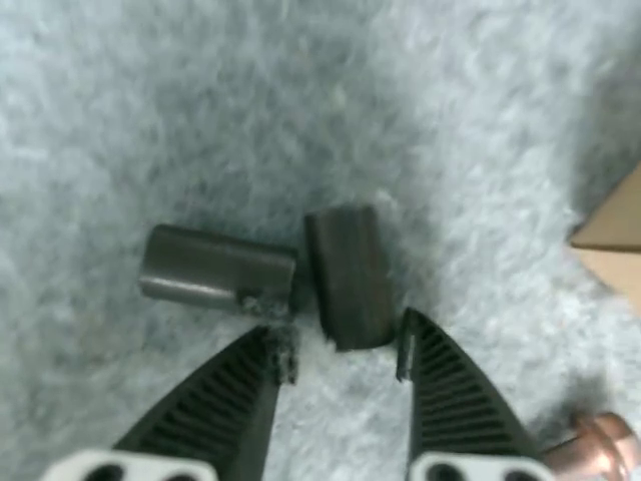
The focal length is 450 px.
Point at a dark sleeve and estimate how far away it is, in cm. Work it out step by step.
Pixel: (348, 276)
Edges: (338, 208), (365, 348)
Span in the image = √((365 − 338)² + (348 − 208)²) = 143 px
Actual span ≈ 3.4 cm
Depth = focal length × actual span ÷ span in the image = 450 × 3.4 ÷ 143 = 10.7 cm
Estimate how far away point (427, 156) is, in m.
0.116
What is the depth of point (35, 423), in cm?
10.9
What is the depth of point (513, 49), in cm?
11.7
